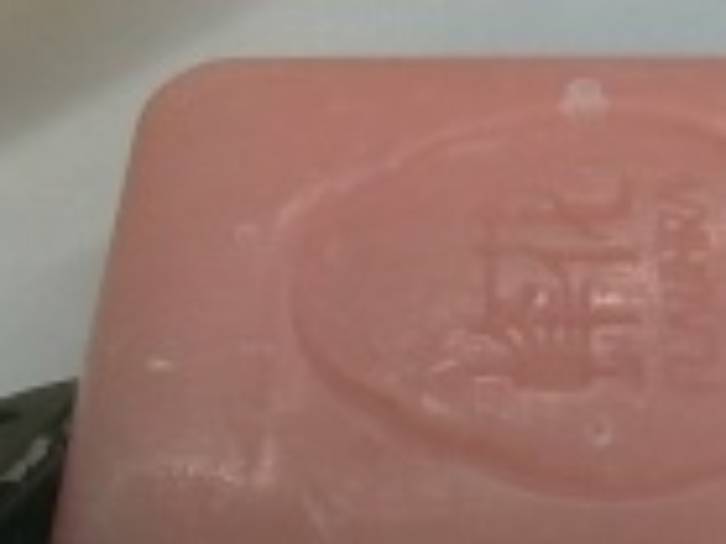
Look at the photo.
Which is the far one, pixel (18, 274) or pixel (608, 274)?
Pixel (18, 274)
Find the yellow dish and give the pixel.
I can't find the yellow dish in this picture.
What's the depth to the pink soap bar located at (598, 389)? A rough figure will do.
About 7 centimetres
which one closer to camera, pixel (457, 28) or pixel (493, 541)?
Pixel (493, 541)
